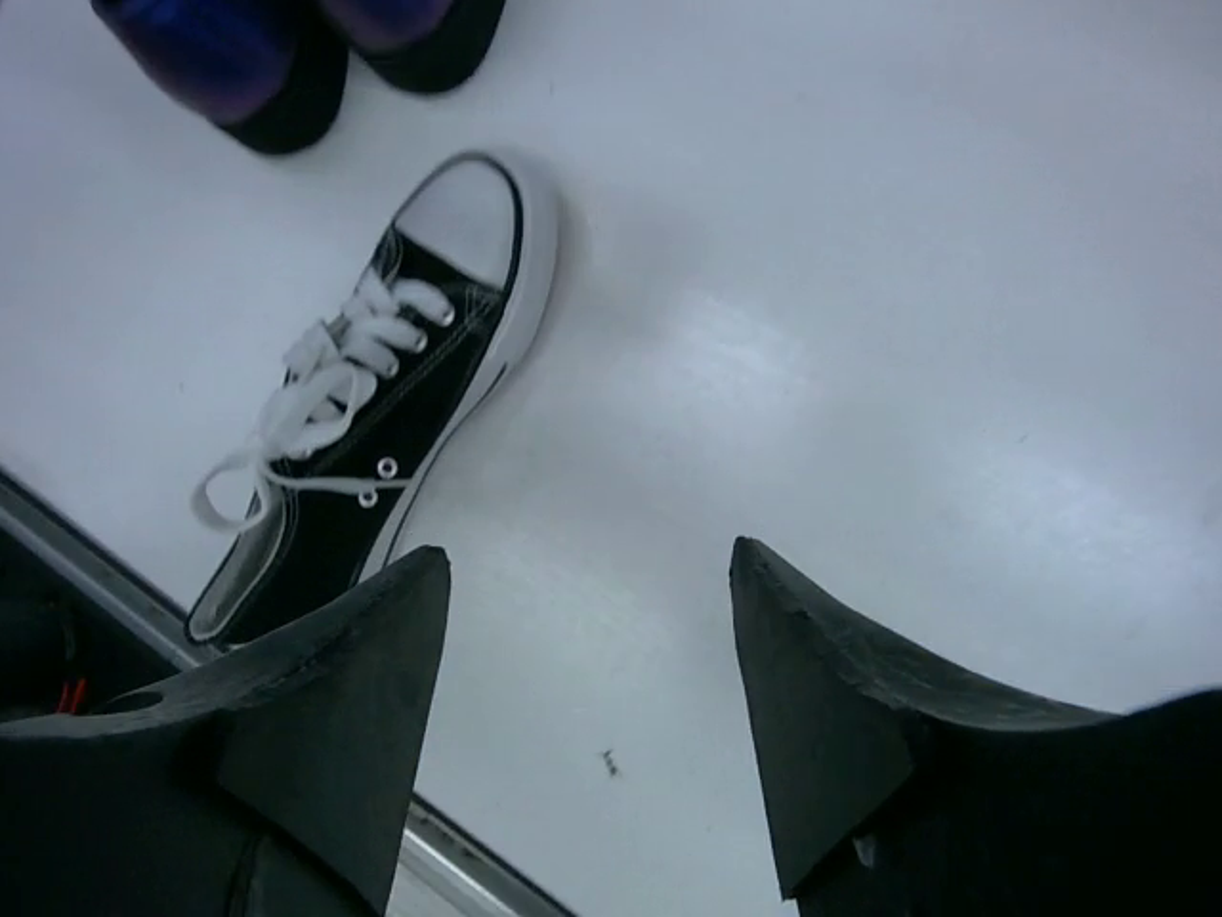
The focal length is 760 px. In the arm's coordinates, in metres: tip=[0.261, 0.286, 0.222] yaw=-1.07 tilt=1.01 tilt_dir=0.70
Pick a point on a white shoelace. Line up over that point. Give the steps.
White shoelace: pixel (340, 358)
Going straight down, the gripper lands at: (734, 551)
Error right in the image ≈ -0.151 m
Error up in the image ≈ 0.082 m
Image right, in the arm's axes = (cos(yaw), sin(yaw)) = (cos(-1.07), sin(-1.07)) = (0.480, -0.877)
Image up, in the arm's axes = (-sin(yaw), cos(yaw)) = (0.877, 0.480)
Move = error right × image right + error up × image up = -0.151 × (0.480, -0.877) + 0.082 × (0.877, 0.480) = (-0.001, 0.172) m
New position = tip + move = (0.261, 0.286) + (-0.001, 0.172) = (0.260, 0.458) m
Distance to move = √((-0.001)² + 0.172²) = 0.172 m
Lined up before moving (within 0.02 m)? 0.172 ≥ 0.02, so no
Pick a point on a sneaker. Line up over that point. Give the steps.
Sneaker: pixel (443, 314)
Going straight down, the gripper lands at: (734, 551)
Error right in the image ≈ -0.113 m
Error up in the image ≈ 0.102 m
Image right, in the arm's axes = (cos(yaw), sin(yaw)) = (cos(-1.07), sin(-1.07)) = (0.480, -0.877)
Image up, in the arm's axes = (-sin(yaw), cos(yaw)) = (0.877, 0.480)
Move = error right × image right + error up × image up = -0.113 × (0.480, -0.877) + 0.102 × (0.877, 0.480) = (0.035, 0.148) m
New position = tip + move = (0.261, 0.286) + (0.035, 0.148) = (0.296, 0.434) m
Distance to move = √(0.035² + 0.148²) = 0.152 m
Lined up before moving (within 0.02 m)? 0.152 ≥ 0.02, so no
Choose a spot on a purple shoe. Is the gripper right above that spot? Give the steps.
Purple shoe: pixel (256, 65)
Going straight down, the gripper lands at: (734, 551)
Error right in the image ≈ -0.207 m
Error up in the image ≈ 0.227 m
Image right, in the arm's axes = (cos(yaw), sin(yaw)) = (cos(-1.07), sin(-1.07)) = (0.480, -0.877)
Image up, in the arm's axes = (-sin(yaw), cos(yaw)) = (0.877, 0.480)
Move = error right × image right + error up × image up = -0.207 × (0.480, -0.877) + 0.227 × (0.877, 0.480) = (0.100, 0.290) m
New position = tip + move = (0.261, 0.286) + (0.100, 0.290) = (0.361, 0.576) m
Distance to move = √(0.100² + 0.290²) = 0.307 m
Lined up (within 0.02 m)? 0.307 ≥ 0.02, so no
